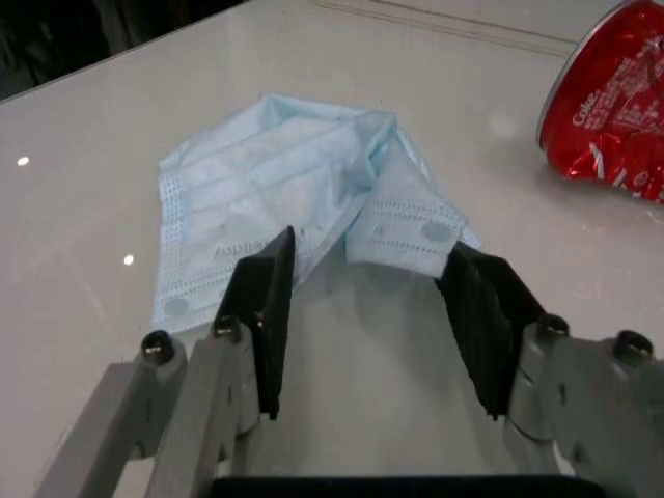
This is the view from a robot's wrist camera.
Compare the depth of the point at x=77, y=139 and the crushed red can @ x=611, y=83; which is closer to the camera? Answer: The crushed red can @ x=611, y=83
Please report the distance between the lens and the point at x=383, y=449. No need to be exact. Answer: Roughly 9 centimetres
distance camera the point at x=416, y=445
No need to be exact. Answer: Roughly 9 centimetres
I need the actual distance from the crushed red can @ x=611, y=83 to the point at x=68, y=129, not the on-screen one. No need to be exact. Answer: Roughly 25 centimetres
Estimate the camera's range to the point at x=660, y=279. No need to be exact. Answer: Roughly 12 centimetres
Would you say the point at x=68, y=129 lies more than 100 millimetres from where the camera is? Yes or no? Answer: Yes
